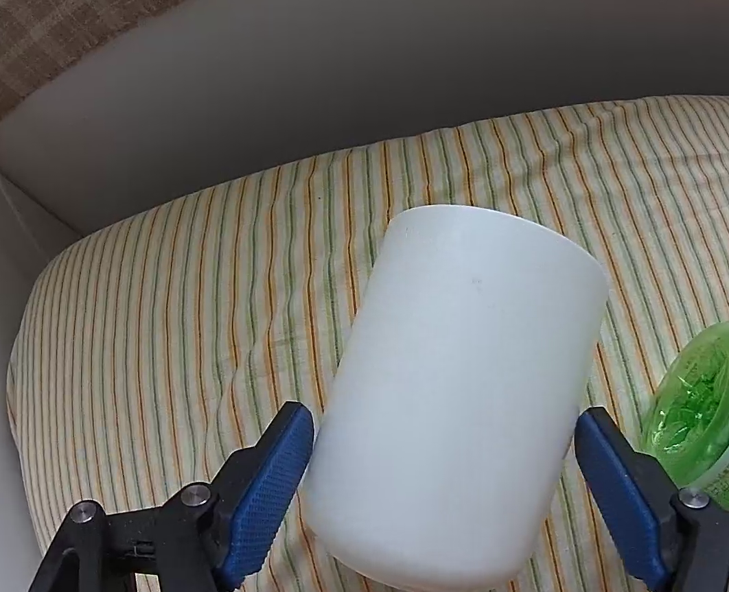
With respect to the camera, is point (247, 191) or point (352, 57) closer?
point (247, 191)

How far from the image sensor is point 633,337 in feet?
0.468

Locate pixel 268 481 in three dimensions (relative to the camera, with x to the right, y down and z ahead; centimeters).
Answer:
(-2.3, 4.0, 8.6)

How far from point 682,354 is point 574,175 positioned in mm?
94

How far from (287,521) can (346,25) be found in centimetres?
26.4

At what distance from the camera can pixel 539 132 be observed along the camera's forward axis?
0.181 m

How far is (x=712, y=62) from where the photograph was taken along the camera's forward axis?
24.4 centimetres

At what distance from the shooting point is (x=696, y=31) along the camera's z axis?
0.709 ft

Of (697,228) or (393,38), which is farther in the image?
(393,38)

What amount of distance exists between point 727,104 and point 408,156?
21.3cm

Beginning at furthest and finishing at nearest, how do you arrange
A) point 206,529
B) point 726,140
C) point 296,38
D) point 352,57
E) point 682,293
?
point 352,57
point 296,38
point 726,140
point 682,293
point 206,529

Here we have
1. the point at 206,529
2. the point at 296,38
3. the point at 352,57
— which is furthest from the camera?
the point at 352,57

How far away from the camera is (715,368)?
9.8 cm

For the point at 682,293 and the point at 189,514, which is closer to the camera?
the point at 189,514

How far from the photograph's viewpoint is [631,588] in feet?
0.355

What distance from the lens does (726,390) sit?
0.085 m

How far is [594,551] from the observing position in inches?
4.65

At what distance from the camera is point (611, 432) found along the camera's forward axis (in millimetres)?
87

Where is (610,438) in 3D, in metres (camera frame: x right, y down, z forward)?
(0.058, 0.035, 0.085)

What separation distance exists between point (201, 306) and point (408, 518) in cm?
13.5

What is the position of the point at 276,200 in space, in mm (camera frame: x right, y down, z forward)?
(-42, -44, 192)

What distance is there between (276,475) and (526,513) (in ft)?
0.195

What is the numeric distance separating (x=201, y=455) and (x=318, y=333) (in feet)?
0.236
